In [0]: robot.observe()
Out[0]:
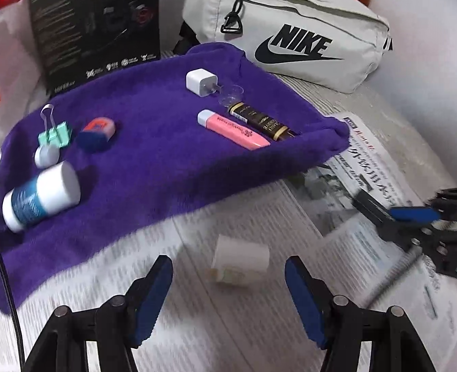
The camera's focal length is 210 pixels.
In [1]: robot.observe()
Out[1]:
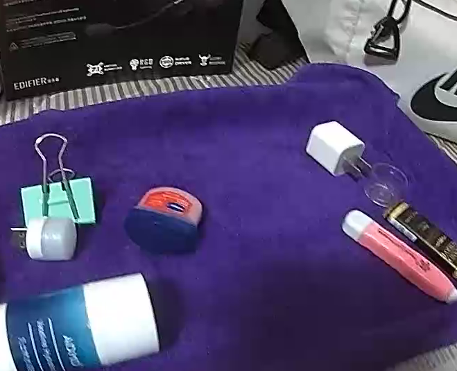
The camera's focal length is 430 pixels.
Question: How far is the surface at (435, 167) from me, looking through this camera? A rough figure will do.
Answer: 29 cm.

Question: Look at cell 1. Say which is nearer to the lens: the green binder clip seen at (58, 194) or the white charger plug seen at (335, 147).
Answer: The green binder clip.

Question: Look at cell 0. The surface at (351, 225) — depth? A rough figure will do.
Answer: 16 cm.

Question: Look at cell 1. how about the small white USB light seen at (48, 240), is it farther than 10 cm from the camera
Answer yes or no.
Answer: Yes.

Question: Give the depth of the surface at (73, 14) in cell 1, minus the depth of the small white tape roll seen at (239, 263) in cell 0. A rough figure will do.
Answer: 21 cm.

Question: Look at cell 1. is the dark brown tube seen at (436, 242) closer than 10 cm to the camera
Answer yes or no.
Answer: No.

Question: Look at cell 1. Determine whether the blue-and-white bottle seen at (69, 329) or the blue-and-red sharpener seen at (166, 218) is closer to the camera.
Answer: The blue-and-white bottle.

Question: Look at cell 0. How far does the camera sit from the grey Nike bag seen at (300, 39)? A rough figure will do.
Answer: 25 cm.

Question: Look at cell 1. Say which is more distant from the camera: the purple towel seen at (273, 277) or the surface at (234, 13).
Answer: The surface at (234, 13).

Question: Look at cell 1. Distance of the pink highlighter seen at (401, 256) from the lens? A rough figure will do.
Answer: 23 cm.

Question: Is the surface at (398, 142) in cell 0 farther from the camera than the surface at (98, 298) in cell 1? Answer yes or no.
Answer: Yes.

